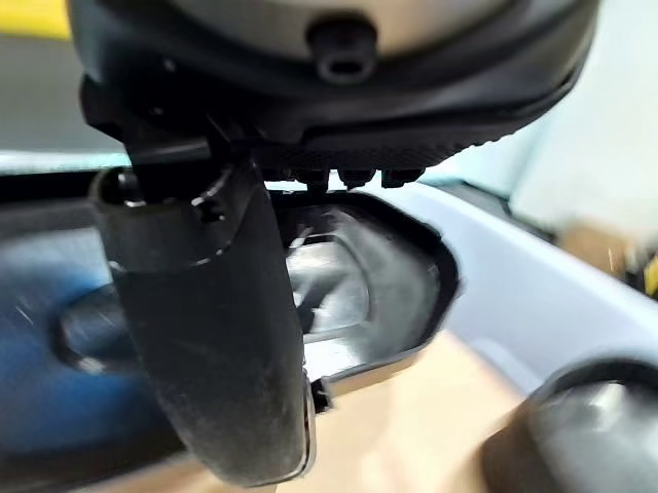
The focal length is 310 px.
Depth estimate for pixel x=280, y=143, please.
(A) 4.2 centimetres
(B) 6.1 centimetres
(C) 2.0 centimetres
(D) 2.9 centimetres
B
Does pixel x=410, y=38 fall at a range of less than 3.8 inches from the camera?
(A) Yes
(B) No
A
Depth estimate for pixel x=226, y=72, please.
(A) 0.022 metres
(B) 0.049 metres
B
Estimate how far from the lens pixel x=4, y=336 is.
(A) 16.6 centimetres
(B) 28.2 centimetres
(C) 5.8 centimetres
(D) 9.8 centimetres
A
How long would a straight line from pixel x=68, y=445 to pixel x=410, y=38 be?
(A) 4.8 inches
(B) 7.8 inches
B
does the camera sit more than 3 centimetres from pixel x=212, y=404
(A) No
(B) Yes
B
